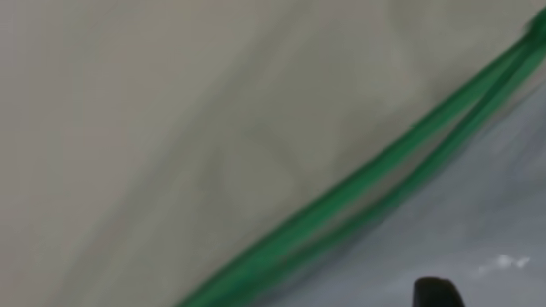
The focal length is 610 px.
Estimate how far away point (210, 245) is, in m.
0.321
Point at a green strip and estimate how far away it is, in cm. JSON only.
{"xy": [269, 262], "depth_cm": 32.0}
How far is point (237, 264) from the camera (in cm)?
31.9
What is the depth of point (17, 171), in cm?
32.4
